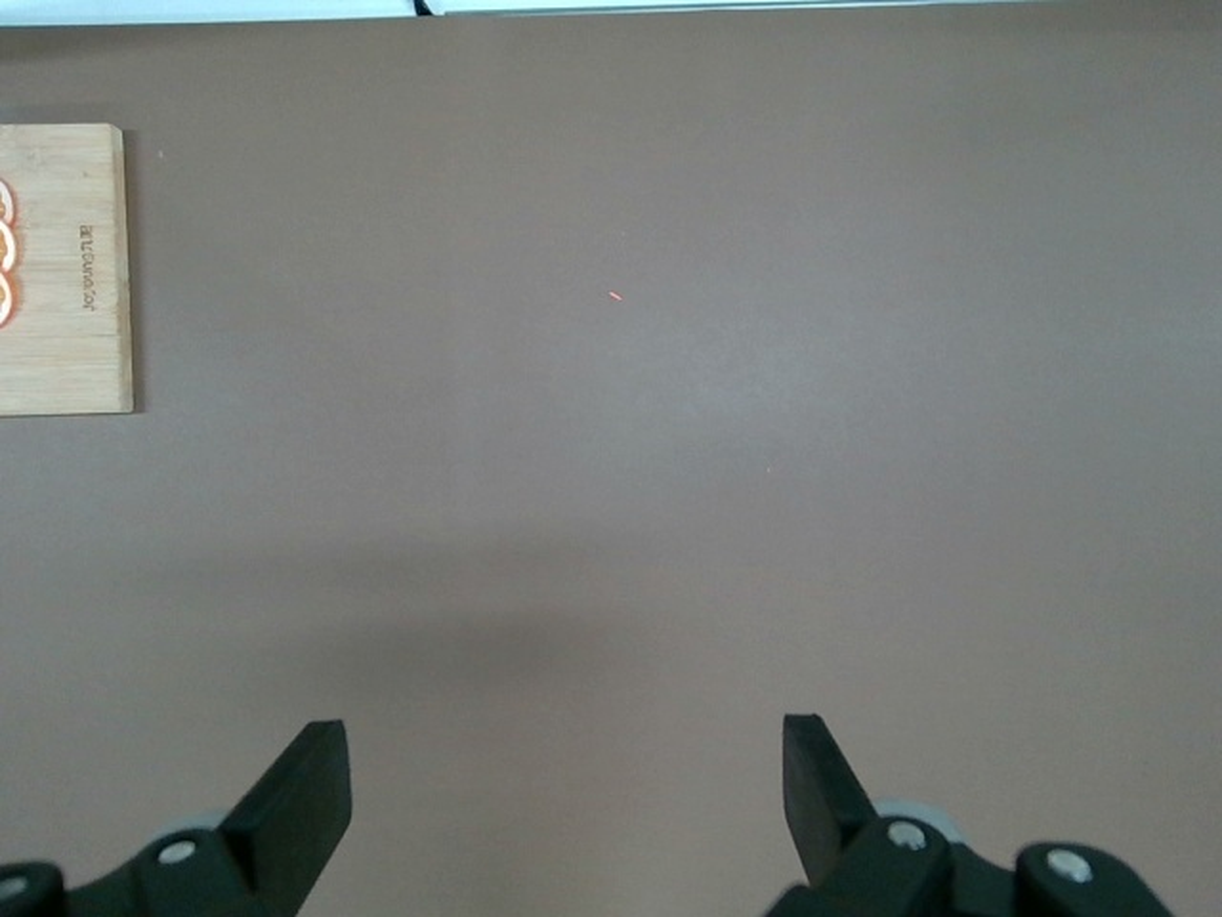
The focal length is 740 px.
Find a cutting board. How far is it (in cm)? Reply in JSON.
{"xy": [65, 304], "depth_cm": 60.8}
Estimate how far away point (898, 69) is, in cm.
62.1
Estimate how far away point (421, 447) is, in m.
0.630
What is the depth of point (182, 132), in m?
0.623
